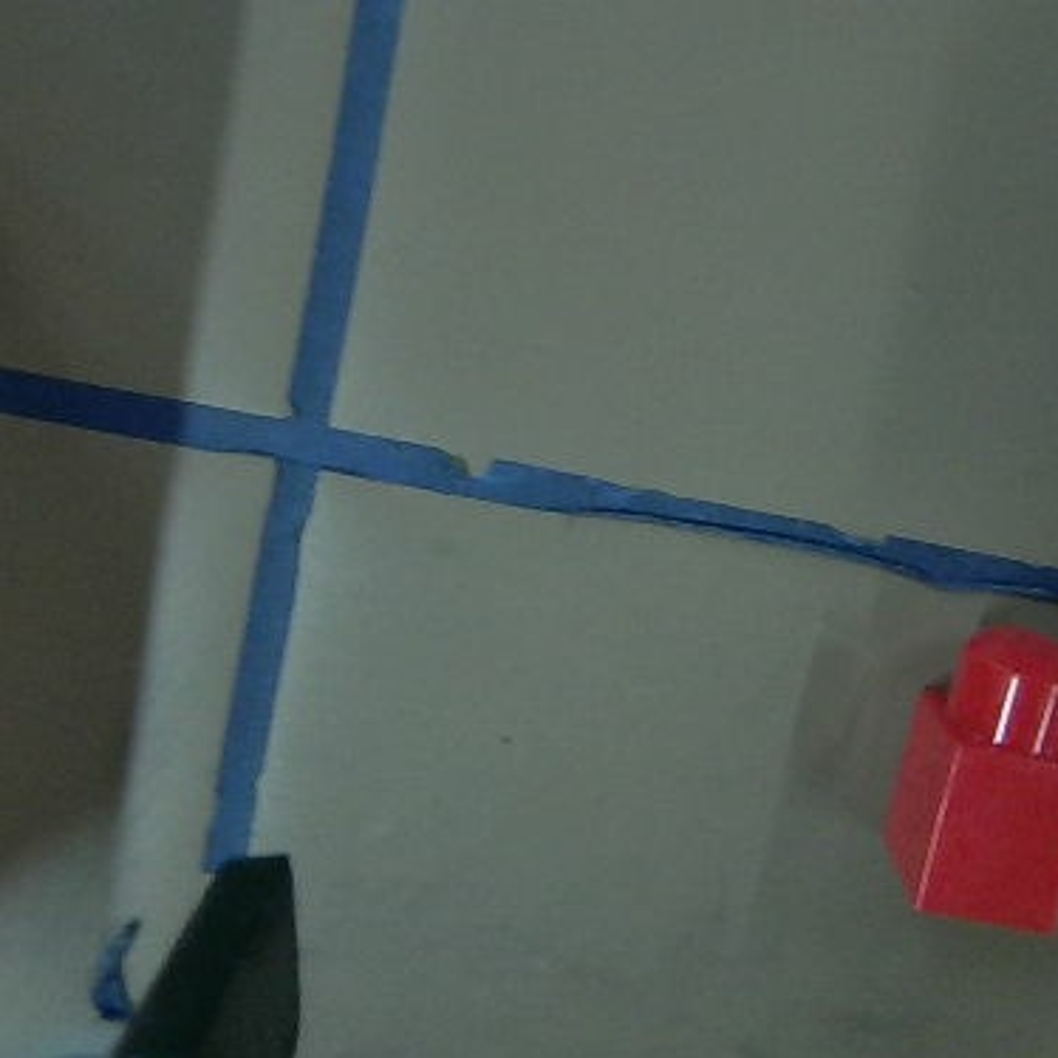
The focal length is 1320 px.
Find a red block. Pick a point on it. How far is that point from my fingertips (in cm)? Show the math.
Where the fingertips would meet: pixel (688, 881), depth ≈ 16.0 cm
Red block: pixel (997, 785), depth ≈ 26.8 cm
Ahead = object depth - fingertip depth = 26.8 - 16.0 = 10.8 cm
Right of the fingertips ≈ 7.1 cm
Down from the fingertips ≈ 1.9 cm
Total distance = √(ahead² + right² + down²) = √(10.8² + 7.1² + 1.9²) = 13.1 cm
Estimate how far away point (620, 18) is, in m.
0.279
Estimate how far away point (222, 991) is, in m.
0.119
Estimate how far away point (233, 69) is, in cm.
28.0
